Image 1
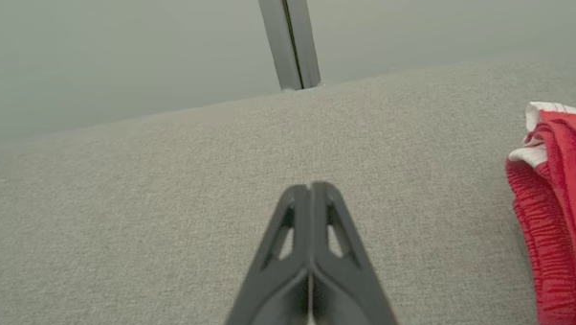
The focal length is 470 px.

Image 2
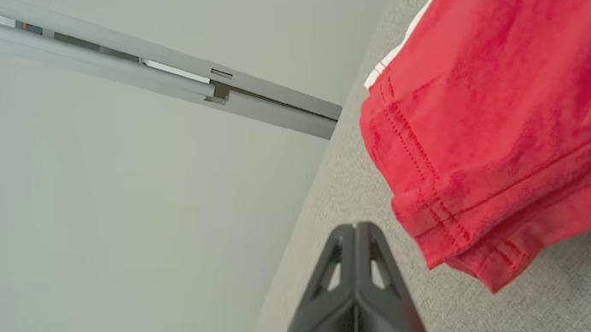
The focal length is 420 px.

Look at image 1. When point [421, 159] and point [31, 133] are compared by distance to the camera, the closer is point [421, 159].
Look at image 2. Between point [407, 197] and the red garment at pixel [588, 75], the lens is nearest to the red garment at pixel [588, 75].
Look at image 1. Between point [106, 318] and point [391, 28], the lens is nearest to point [106, 318].
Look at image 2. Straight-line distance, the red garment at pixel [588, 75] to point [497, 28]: 4 cm.
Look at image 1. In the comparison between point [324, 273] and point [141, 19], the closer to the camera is point [324, 273].
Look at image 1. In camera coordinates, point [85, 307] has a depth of 30 cm.
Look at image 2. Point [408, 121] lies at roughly 17 cm from the camera.
